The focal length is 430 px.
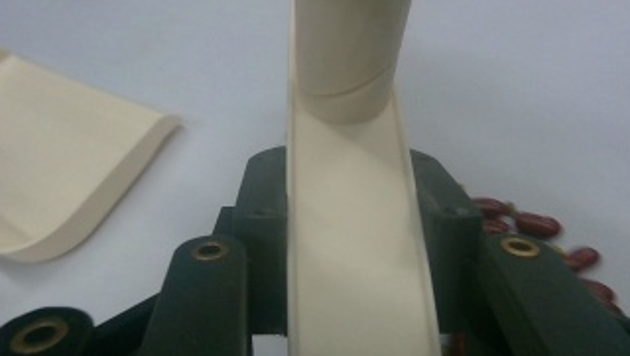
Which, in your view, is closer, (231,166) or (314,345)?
(314,345)

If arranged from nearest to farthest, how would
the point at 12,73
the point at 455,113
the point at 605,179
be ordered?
the point at 605,179, the point at 455,113, the point at 12,73

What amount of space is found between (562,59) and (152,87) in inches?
8.61

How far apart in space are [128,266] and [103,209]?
0.03m

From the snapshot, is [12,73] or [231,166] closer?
[231,166]

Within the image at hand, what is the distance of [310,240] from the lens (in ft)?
0.26

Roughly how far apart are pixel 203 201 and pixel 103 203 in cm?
4.7

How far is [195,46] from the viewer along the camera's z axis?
26.8cm

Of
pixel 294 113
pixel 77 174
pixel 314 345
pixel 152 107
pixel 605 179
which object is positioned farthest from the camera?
pixel 152 107

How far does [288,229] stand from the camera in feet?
0.26

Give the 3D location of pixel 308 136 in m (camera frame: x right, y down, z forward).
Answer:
(-0.002, -0.009, 0.093)

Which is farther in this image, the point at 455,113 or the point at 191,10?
the point at 191,10

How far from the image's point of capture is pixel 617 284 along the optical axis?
144 mm

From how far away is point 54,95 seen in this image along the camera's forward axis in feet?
0.87

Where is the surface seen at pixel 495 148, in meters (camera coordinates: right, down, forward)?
(0.077, -0.013, 0.184)

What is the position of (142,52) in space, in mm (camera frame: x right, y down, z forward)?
(-111, -81, 276)

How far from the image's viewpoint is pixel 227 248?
0.241 ft

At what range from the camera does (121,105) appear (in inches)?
9.68

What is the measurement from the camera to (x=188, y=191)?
20.4 centimetres

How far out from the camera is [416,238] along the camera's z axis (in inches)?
3.16

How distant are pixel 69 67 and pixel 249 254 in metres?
0.27

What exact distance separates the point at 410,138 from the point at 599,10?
0.396ft

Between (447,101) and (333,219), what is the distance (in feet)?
0.46
